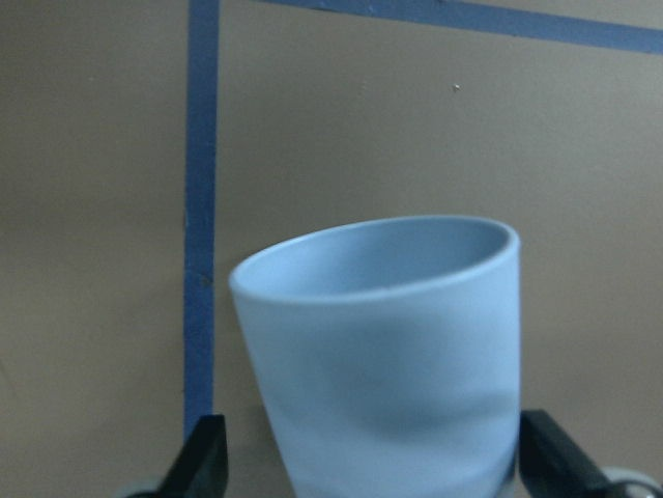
Q: For the fingers to point straight at the cup at 380,324, how much horizontal and vertical travel is needed?
A: 0.002 m to the right and 0.039 m up should do it.
